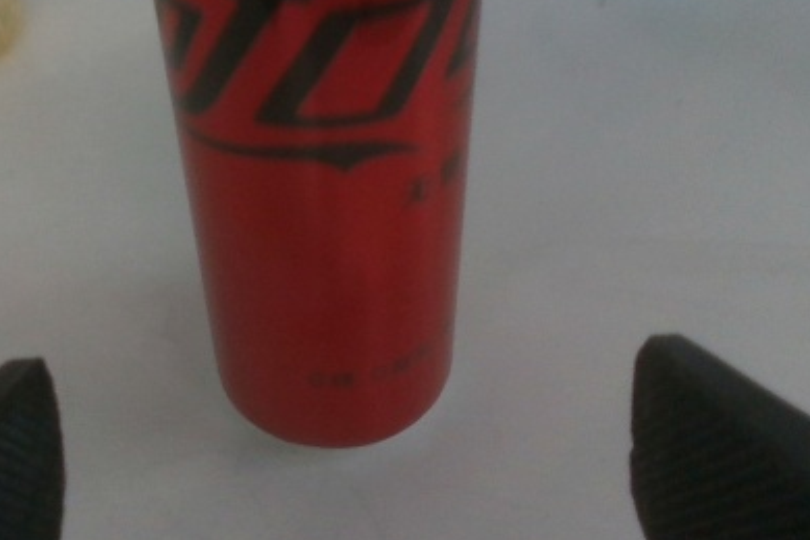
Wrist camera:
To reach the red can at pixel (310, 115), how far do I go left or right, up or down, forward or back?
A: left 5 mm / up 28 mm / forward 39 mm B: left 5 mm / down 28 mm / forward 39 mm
A: left 5 mm / up 28 mm / forward 39 mm
